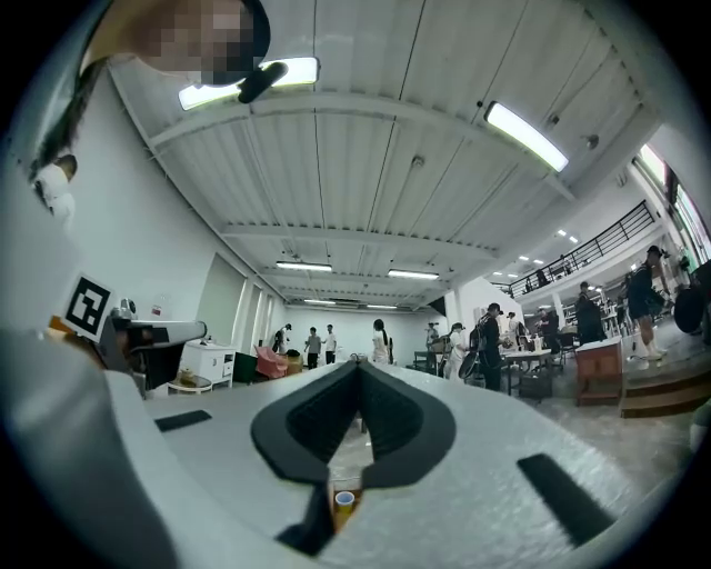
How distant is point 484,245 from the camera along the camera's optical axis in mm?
2857

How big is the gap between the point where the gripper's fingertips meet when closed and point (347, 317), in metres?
6.296

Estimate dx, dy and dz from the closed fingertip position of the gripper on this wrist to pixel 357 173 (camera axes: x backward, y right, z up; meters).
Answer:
(-1.681, 0.006, 1.298)

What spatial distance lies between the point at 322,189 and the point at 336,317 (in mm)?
4960

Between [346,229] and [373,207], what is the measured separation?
26.88 inches

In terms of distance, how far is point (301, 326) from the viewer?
5.924 meters

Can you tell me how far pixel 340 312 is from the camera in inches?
246.04

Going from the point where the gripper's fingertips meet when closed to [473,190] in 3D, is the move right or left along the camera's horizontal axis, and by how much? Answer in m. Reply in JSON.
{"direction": "right", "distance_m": 1.549}

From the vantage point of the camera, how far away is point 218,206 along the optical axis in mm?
2152

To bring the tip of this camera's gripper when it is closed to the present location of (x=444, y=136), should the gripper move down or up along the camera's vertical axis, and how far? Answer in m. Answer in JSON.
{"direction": "up", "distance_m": 1.472}

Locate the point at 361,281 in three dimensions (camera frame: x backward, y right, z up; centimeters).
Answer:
(-458.4, 12.1, -8.3)

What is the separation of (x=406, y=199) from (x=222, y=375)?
4126mm

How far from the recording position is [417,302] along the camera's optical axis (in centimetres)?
591.1

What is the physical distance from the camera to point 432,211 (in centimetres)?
225.7

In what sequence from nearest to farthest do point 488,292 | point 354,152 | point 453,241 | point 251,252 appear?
point 354,152 → point 453,241 → point 251,252 → point 488,292

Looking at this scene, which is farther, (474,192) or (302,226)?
(302,226)

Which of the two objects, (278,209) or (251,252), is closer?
(278,209)

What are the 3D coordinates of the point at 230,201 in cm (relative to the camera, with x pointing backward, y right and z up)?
(-211.0, -199.3, 121.2)

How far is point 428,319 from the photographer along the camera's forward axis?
20.310ft

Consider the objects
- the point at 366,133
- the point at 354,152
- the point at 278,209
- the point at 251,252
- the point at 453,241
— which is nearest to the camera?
the point at 366,133

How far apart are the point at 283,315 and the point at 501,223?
6.807 meters

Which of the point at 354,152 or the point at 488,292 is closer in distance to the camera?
the point at 354,152

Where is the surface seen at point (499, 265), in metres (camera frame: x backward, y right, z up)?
(-3.056, 3.177, 0.305)

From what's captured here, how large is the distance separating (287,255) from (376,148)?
293.7cm

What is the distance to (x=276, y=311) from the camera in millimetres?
5562

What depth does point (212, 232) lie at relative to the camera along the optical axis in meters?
2.564

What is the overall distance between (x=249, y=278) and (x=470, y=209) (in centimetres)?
515.9
